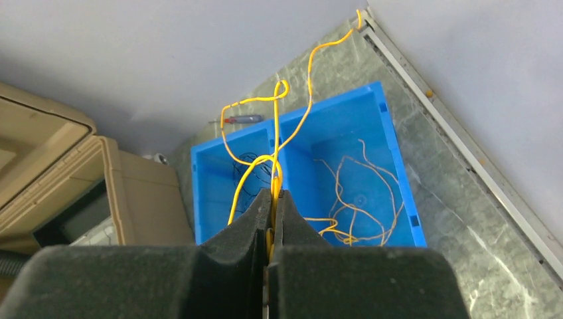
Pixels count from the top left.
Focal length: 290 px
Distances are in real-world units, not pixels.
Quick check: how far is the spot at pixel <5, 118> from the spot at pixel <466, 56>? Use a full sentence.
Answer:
Taking depth into account, the spot at pixel <5, 118> and the spot at pixel <466, 56> are 63.3 centimeters apart.
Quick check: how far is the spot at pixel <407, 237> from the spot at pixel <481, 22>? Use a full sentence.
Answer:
Taking depth into account, the spot at pixel <407, 237> and the spot at pixel <481, 22> are 27.3 centimeters apart.
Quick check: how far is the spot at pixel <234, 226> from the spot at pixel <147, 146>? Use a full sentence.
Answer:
Taking depth into account, the spot at pixel <234, 226> and the spot at pixel <147, 146> are 59.4 centimeters apart.
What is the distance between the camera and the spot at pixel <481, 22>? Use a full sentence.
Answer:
In camera coordinates, the spot at pixel <481, 22> has a depth of 23.9 centimeters.
